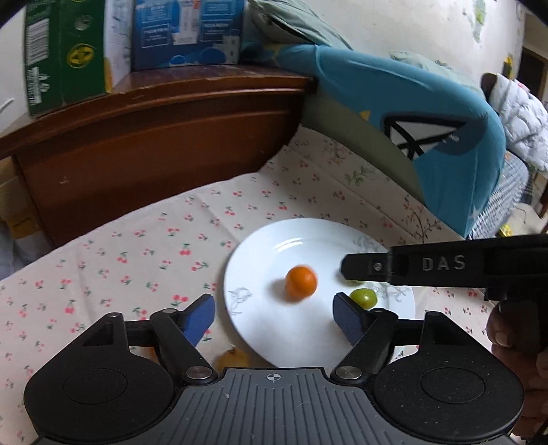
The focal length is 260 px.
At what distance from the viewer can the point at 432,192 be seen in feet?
0.844

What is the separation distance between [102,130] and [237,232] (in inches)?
8.93

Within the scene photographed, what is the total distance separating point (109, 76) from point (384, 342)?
0.365 metres

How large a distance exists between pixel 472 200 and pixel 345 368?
269 millimetres

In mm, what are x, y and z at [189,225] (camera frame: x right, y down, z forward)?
(-109, -15, 316)

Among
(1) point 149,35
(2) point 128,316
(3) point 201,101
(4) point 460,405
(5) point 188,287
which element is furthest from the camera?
(1) point 149,35

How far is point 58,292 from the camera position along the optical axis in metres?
0.209

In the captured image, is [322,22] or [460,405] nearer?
[460,405]

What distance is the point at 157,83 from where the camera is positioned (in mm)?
259

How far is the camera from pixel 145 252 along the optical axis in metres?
0.273

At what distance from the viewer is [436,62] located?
3.030ft

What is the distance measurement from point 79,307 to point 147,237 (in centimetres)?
12.3

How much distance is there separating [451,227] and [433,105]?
0.144 meters

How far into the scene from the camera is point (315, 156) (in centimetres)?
38.0

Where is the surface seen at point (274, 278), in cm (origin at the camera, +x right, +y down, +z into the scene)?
(0.0, 4.4, 26.9)

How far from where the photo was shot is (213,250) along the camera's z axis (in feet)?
0.962

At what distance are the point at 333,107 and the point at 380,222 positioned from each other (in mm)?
189

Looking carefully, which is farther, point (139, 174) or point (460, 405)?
point (139, 174)

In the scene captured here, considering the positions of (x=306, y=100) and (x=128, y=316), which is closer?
(x=128, y=316)

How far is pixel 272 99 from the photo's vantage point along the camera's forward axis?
35.8cm

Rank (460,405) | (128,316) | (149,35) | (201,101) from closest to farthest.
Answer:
(460,405) < (128,316) < (201,101) < (149,35)

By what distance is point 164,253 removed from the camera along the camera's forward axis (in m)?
0.277

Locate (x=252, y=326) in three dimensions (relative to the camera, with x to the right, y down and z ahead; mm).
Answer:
(-20, 80, 216)
